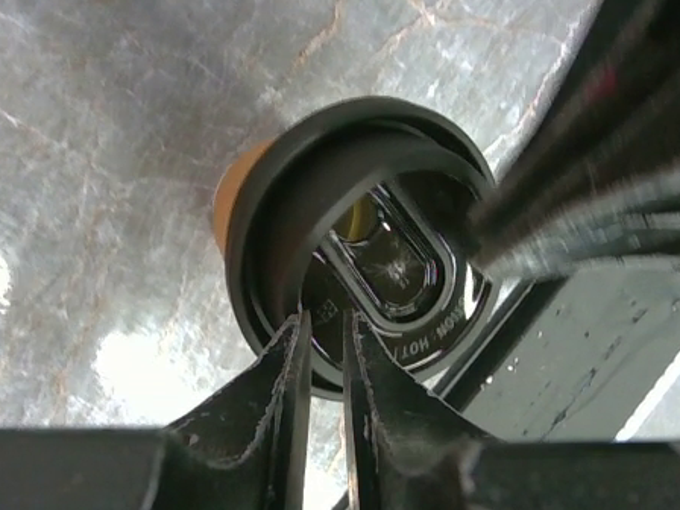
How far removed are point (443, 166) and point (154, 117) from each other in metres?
0.12

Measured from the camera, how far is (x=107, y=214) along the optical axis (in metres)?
0.23

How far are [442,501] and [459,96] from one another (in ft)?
0.86

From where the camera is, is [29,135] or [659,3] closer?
[659,3]

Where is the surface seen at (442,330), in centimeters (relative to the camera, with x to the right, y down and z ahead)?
(3.0, 2.2, 17.3)

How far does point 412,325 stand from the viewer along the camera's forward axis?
0.17m

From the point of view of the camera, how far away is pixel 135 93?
0.728 ft

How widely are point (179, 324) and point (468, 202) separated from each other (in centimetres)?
13.9

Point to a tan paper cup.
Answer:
(240, 188)

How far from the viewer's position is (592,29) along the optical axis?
11.3 centimetres

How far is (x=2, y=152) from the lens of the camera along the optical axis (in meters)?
0.21

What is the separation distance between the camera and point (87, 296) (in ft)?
0.76

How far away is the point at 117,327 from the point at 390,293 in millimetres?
127

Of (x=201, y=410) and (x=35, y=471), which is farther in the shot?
(x=201, y=410)

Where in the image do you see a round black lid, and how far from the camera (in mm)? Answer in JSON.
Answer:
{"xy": [362, 242], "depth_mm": 166}

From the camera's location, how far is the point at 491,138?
0.29 metres

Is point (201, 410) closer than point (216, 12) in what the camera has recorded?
Yes

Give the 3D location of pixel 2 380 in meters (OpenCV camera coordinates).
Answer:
(-0.129, 0.048, 0.225)

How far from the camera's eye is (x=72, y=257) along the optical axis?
22.5 cm
